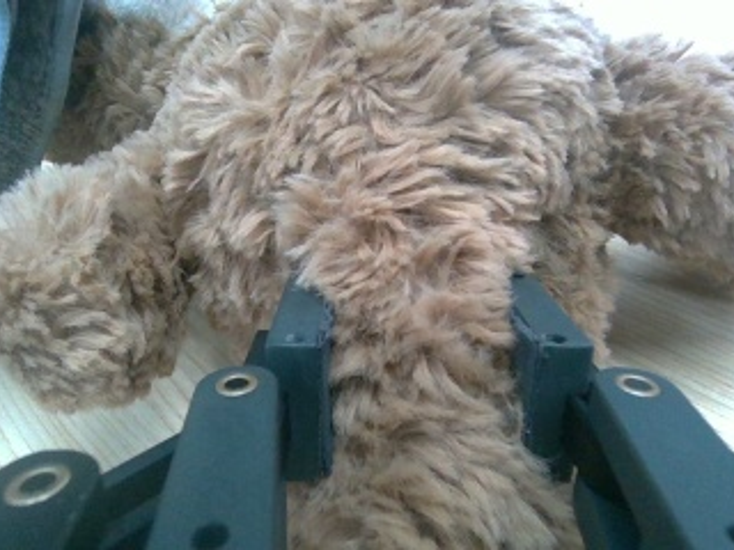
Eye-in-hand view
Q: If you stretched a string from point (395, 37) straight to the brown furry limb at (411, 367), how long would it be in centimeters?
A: Close to 6.1 centimeters.
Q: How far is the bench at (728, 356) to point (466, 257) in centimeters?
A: About 12.6 centimeters apart.
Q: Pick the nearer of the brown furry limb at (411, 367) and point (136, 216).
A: The brown furry limb at (411, 367).
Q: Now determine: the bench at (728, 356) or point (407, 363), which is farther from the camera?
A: I'd go with the bench at (728, 356).
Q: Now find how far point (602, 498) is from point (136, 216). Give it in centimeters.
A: Looks like 10.8 centimeters.
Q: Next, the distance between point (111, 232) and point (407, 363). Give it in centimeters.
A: Just about 7.0 centimeters.
